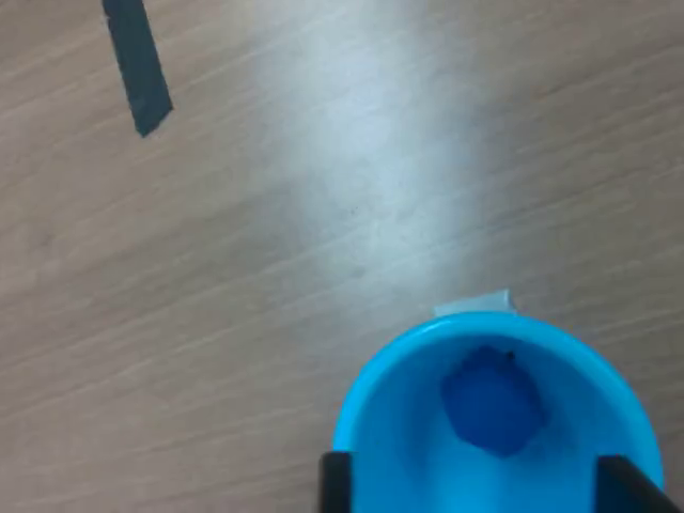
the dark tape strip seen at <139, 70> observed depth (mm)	348
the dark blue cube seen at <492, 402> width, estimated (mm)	37
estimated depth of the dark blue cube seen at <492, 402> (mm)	256
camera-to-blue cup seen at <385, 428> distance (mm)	243
